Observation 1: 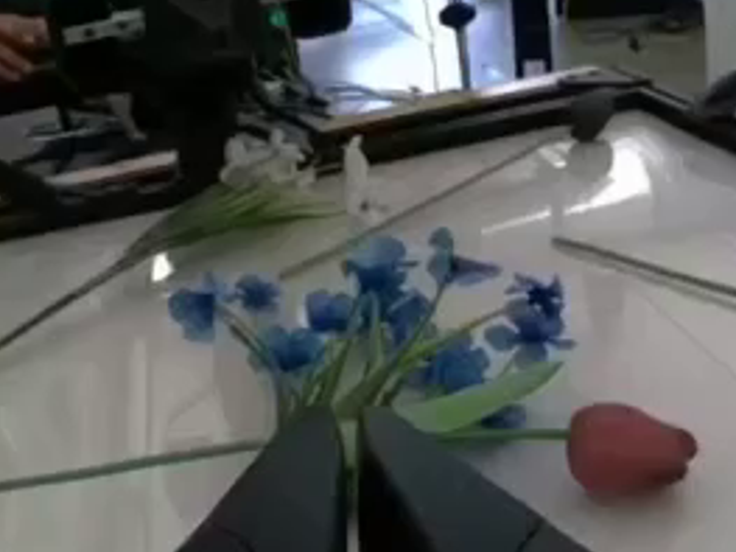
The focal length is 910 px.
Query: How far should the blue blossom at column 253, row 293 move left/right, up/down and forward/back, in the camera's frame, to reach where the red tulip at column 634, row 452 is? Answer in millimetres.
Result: right 142 mm, down 58 mm, back 199 mm
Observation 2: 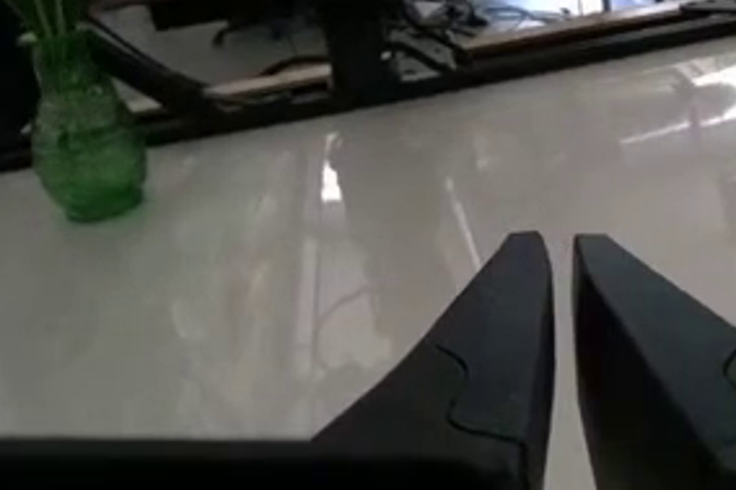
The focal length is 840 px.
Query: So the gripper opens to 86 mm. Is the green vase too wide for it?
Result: no
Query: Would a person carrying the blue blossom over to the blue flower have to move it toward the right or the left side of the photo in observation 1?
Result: right
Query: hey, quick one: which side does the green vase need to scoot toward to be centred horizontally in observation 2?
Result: right
